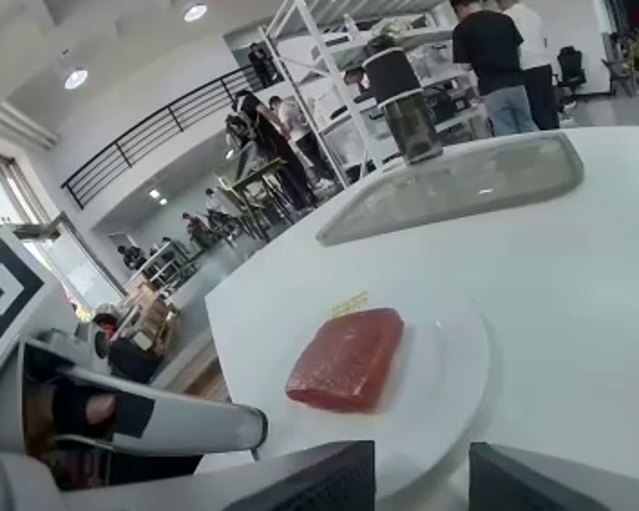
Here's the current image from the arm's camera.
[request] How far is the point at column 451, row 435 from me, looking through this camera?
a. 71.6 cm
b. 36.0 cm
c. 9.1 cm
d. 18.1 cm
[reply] c
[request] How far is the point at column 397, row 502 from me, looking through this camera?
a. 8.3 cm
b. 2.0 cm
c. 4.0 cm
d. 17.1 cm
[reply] a
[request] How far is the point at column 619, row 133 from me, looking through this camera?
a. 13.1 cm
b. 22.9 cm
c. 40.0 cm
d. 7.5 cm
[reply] b
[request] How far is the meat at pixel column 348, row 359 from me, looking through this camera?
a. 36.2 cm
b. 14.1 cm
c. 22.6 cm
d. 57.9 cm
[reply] b
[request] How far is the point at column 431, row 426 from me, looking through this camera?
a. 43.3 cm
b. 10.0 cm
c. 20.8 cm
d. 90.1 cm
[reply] b
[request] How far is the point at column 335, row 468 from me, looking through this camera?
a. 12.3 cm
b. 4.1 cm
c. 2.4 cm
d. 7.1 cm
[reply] d
